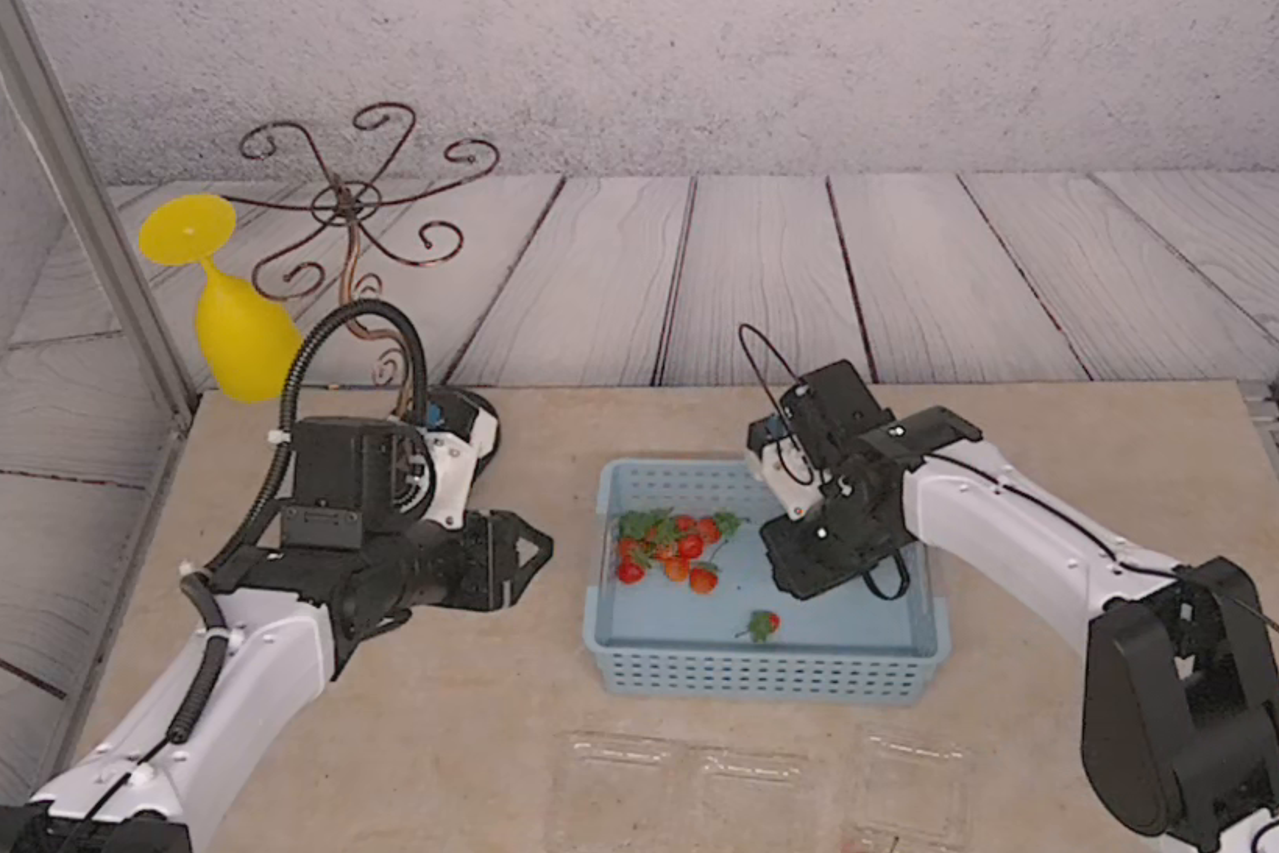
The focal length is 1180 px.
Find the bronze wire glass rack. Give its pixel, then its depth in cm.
(353, 206), 93.9 cm
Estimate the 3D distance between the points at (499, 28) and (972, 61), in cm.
39.7
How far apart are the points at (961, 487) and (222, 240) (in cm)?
57.8
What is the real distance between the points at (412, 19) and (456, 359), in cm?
36.8
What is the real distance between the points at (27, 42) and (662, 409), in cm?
64.5
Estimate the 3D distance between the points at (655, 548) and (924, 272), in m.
0.38
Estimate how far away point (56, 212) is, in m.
1.05
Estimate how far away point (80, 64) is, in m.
0.99
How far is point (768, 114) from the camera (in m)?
1.04
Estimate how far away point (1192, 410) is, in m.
1.23
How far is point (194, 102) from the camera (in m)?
1.02
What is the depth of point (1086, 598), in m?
0.62
